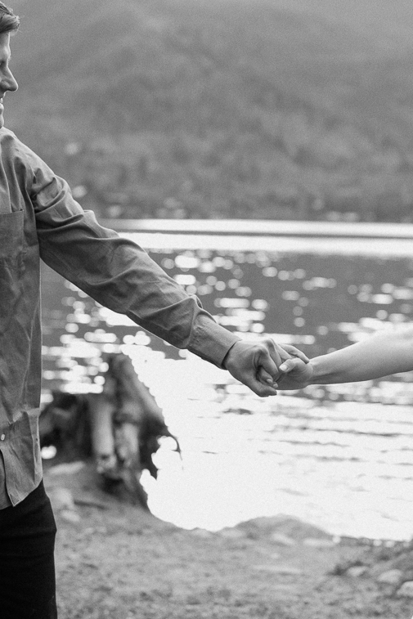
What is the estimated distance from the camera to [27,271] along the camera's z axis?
128 inches

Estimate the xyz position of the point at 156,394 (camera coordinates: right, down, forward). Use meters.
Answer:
(-0.99, 1.69, 25.64)

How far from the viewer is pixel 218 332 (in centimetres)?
346

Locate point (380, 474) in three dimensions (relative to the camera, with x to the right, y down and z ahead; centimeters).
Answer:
(225, 213, 1642)

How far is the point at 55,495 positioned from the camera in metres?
10.0

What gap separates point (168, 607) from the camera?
7.14m

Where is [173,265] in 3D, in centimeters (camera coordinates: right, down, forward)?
(-188, -255, 7331)

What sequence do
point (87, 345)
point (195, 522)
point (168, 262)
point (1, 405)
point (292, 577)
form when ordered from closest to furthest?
1. point (1, 405)
2. point (292, 577)
3. point (195, 522)
4. point (87, 345)
5. point (168, 262)

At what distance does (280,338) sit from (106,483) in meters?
23.5

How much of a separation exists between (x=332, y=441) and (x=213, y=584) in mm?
11401

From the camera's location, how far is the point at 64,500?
389 inches

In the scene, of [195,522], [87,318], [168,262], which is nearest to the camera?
[195,522]

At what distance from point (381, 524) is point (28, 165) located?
34.9 feet

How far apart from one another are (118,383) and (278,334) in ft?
83.2

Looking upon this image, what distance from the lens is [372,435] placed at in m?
19.9

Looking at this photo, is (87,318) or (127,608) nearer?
(127,608)

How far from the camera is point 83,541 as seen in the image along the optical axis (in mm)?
8812

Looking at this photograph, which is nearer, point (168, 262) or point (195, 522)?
point (195, 522)

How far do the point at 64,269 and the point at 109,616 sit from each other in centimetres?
384

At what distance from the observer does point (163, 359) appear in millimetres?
33295

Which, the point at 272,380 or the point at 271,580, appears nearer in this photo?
the point at 272,380

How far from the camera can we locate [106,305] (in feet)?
11.5

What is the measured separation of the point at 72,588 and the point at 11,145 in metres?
4.59
